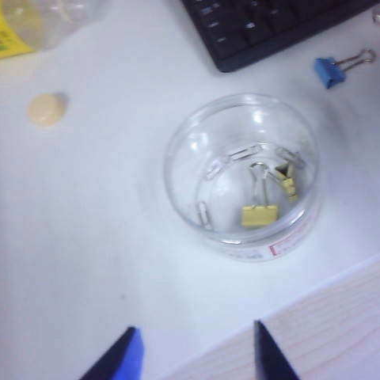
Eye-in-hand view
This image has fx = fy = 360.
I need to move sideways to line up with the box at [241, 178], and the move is 1.5 cm right.
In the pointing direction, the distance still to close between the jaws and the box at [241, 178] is 19.1 cm.
